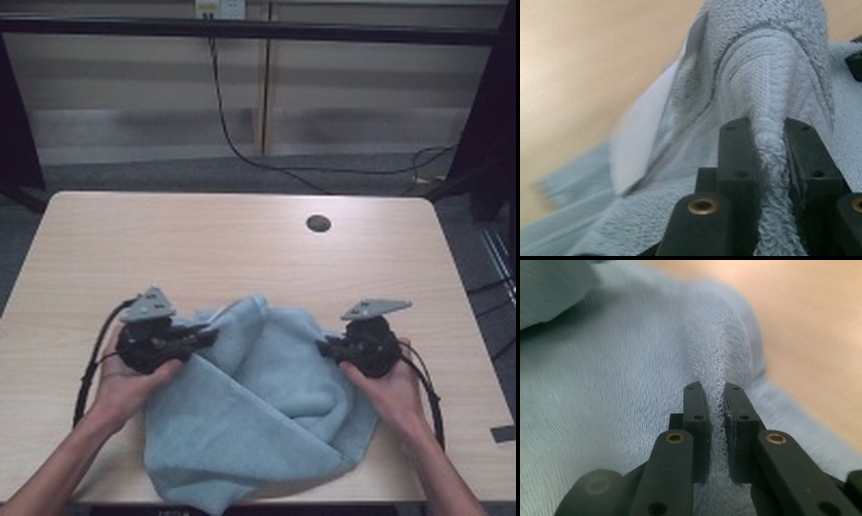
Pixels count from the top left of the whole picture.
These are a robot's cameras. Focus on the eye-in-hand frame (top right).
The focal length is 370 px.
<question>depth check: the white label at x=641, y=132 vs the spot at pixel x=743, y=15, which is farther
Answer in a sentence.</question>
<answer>Between the white label at x=641, y=132 and the spot at pixel x=743, y=15, the object deeper in the scene is the white label at x=641, y=132.</answer>
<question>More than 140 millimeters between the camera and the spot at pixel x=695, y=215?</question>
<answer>nope</answer>
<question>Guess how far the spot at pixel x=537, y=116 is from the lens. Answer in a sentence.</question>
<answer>The range from the camera to the spot at pixel x=537, y=116 is 237 millimeters.</answer>
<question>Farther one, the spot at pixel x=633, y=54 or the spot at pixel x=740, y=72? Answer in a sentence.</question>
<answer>Seen from the camera, of the spot at pixel x=633, y=54 and the spot at pixel x=740, y=72 the further one is the spot at pixel x=633, y=54.</answer>
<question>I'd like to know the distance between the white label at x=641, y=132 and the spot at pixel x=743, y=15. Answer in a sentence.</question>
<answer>Between the white label at x=641, y=132 and the spot at pixel x=743, y=15, the distance is 91 millimeters.</answer>
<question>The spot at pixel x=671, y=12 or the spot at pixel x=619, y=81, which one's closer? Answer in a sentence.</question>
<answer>Between the spot at pixel x=619, y=81 and the spot at pixel x=671, y=12, the one more in the foreground is the spot at pixel x=619, y=81.</answer>
